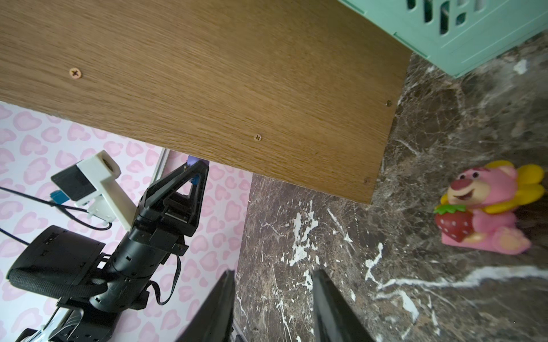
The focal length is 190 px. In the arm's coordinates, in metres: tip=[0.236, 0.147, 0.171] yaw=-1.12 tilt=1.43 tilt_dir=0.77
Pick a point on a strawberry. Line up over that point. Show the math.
Strawberry: at (456, 225)
Going straight down, the gripper lands at: (474, 311)
Error right in the image ≈ 0.039 m (measured parallel to the ground, though from here the point appears left of the landing spot)
Error up in the image ≈ 0.037 m
Image right, in the arm's axes = (cos(yaw), sin(yaw)) = (cos(-1.12), sin(-1.12)) = (0.436, -0.900)
Image up, in the arm's axes = (-sin(yaw), cos(yaw)) = (0.900, 0.436)
Move = error right * image right + error up * image up = 0.039 * (0.436, -0.900) + 0.037 * (0.900, 0.436) = (0.050, -0.019) m
Goal = tip + move = (0.236, 0.147) + (0.050, -0.019) = (0.286, 0.128) m
Distance to move = sqrt(0.050^2 + (-0.019)^2) = 0.053 m
Lined up before moving (within 0.02 m)? 0.053 >= 0.02, so no
